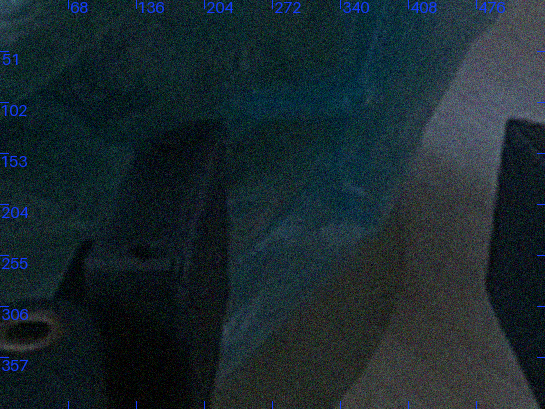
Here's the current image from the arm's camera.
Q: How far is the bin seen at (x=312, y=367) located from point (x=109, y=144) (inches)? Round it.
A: 6 inches
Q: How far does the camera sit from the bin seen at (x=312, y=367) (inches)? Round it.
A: 10 inches
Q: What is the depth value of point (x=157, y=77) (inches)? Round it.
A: 4 inches
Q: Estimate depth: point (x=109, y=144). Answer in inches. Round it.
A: 4 inches
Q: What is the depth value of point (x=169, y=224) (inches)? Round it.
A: 3 inches
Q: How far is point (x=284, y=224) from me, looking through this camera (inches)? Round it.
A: 6 inches
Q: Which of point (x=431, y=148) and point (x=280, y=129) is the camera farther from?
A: Point (x=431, y=148)
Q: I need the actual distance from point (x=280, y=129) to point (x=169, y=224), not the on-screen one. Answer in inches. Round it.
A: 2 inches
